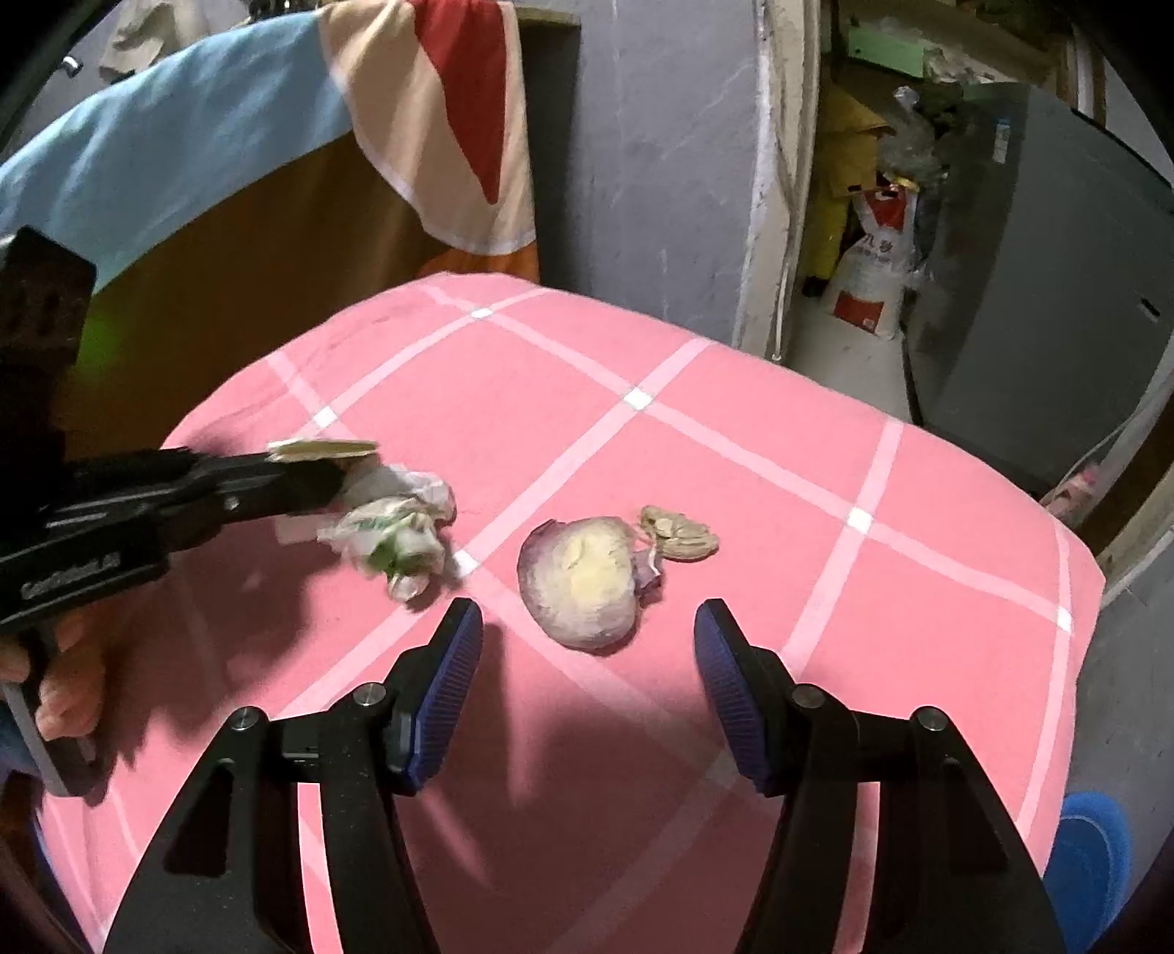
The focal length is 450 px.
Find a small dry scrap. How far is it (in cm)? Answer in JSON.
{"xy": [679, 536], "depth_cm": 14.4}
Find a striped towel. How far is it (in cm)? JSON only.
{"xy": [439, 125], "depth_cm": 26.4}
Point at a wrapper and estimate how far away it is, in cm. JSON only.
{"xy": [395, 525], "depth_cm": 13.0}
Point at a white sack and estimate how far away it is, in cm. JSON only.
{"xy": [873, 279], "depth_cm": 101.6}
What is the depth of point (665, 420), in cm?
18.6
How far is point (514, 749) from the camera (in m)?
0.108
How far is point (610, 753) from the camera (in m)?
0.107
